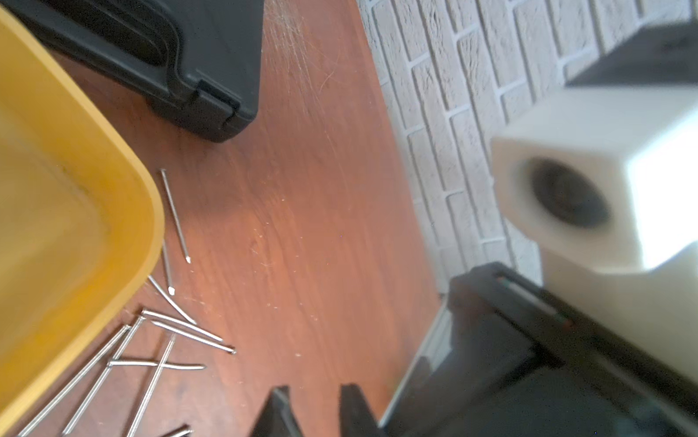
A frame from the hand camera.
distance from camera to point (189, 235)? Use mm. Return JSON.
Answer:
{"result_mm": 230}
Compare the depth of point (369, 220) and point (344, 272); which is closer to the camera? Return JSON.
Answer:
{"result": "point (344, 272)"}
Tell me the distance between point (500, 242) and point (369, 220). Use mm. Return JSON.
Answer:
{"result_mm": 328}
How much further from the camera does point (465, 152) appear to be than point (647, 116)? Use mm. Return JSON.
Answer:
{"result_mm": 564}
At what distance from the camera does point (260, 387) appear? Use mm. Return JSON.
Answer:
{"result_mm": 257}
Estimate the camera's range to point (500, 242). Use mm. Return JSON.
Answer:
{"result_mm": 639}
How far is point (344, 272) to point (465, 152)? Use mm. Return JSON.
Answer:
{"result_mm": 386}
